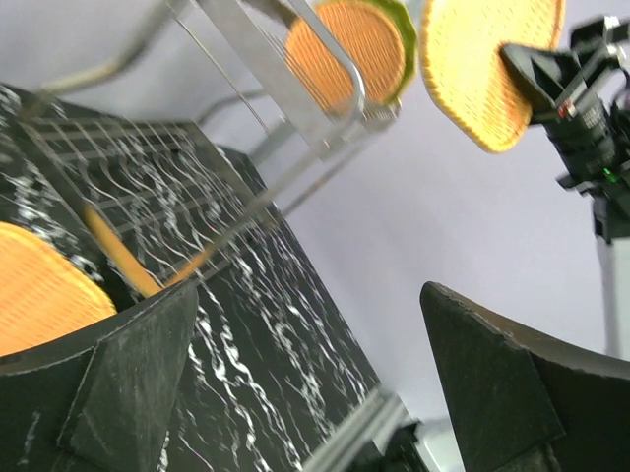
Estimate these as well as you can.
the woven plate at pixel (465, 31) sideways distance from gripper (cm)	right by 13.1
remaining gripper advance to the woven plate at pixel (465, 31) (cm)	27.6
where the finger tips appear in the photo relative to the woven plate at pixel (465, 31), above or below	below
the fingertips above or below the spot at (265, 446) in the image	above
